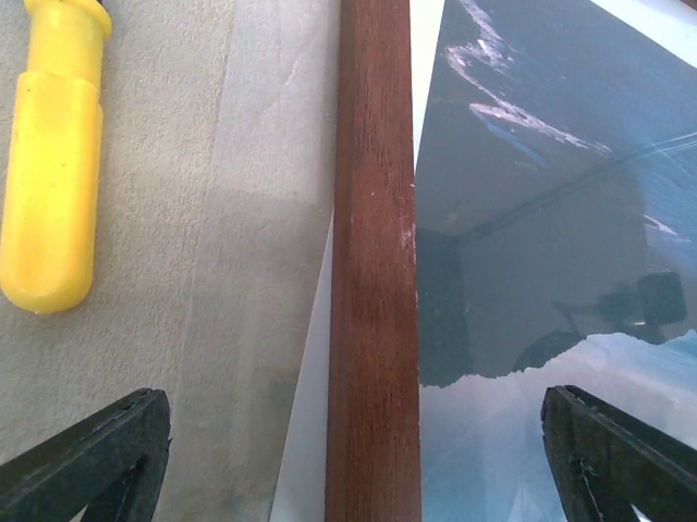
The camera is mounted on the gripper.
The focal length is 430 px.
Question: to line up with the yellow-handled screwdriver at (x=49, y=216), should the gripper go left or right? Return JSON.
Answer: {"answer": "left"}

Question: State whether the wood strip at (x=374, y=467) lies to the right or left of the yellow-handled screwdriver at (x=49, y=216) as seen in the image. Return JSON.
Answer: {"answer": "right"}

Question: In the image, should the wood strip at (x=374, y=467) move up or down to reach the yellow-handled screwdriver at (x=49, y=216)? Return JSON.
Answer: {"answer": "up"}

